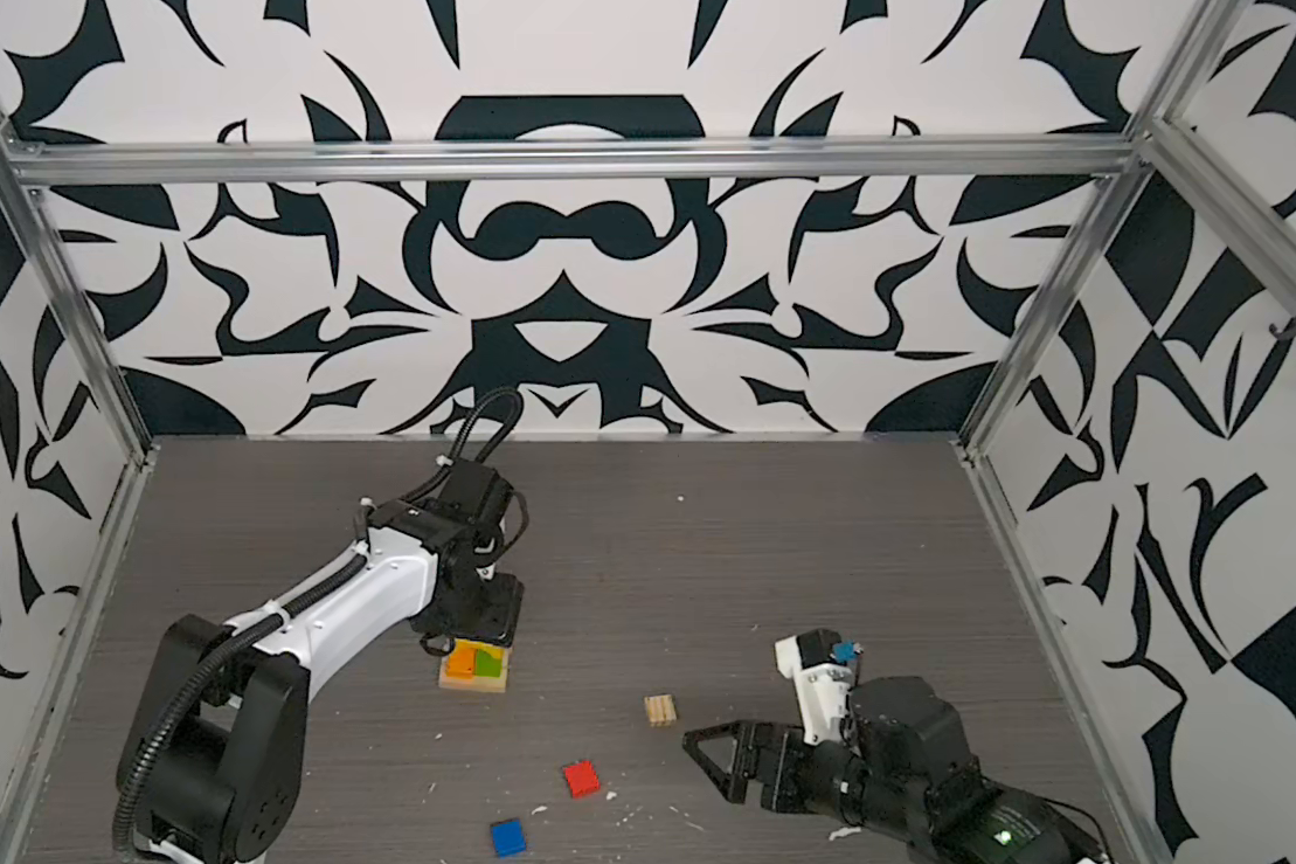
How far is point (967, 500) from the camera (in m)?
1.197
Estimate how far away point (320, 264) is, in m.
1.071
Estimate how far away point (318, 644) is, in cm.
55.3
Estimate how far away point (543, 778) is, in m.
0.923
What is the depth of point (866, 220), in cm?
103.6
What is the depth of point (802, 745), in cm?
69.6
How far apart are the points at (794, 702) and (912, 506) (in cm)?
59.1
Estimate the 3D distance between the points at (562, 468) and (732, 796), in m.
0.653
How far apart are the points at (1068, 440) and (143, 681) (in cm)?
106.7
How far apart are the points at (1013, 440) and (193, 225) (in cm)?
111.4
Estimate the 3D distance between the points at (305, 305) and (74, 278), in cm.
27.2
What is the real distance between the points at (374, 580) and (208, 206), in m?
0.619
